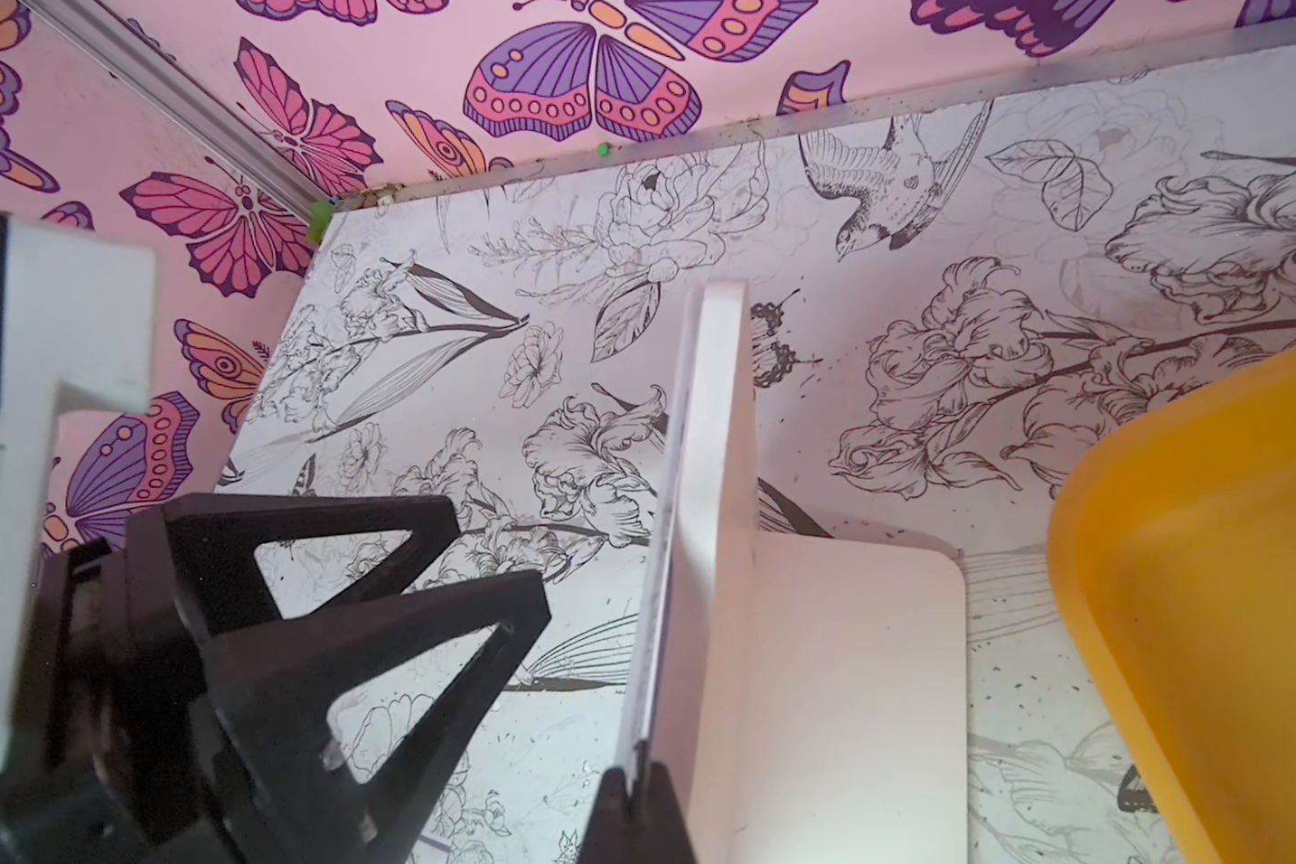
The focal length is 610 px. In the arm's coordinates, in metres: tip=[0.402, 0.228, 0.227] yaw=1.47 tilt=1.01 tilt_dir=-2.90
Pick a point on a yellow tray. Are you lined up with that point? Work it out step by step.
Yellow tray: at (1281, 532)
Going straight down, the gripper lands at: (863, 791)
Gap right in the image ≈ 0.162 m
Gap up in the image ≈ 0.081 m
Image right, in the arm's axes = (cos(yaw), sin(yaw)) = (cos(1.47), sin(1.47)) = (0.101, 0.995)
Image up, in the arm's axes = (-sin(yaw), cos(yaw)) = (-0.995, 0.101)
Move = gap right × image right + gap up × image up = 0.162 × (0.101, 0.995) + 0.081 × (-0.995, 0.101) = (-0.064, 0.169) m
New position = tip + move = (0.402, 0.228) + (-0.064, 0.169) = (0.338, 0.397) m
Distance to move = √((-0.064)² + 0.169²) = 0.181 m
Lined up (within 0.02 m)? 0.181 ≥ 0.02, so no
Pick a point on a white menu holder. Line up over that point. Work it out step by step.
White menu holder: at (793, 706)
Going straight down, the gripper lands at: (863, 791)
Gap right in the image ≈ -0.025 m
Gap up in the image ≈ 0.033 m
Image right, in the arm's axes = (cos(yaw), sin(yaw)) = (cos(1.47), sin(1.47)) = (0.101, 0.995)
Image up, in the arm's axes = (-sin(yaw), cos(yaw)) = (-0.995, 0.101)
Move = gap right × image right + gap up × image up = -0.025 × (0.101, 0.995) + 0.033 × (-0.995, 0.101) = (-0.035, -0.022) m
New position = tip + move = (0.402, 0.228) + (-0.035, -0.022) = (0.367, 0.206) m
Distance to move = √((-0.035)² + (-0.022)²) = 0.041 m
Lined up before moving (within 0.02 m)? 0.041 ≥ 0.02, so no
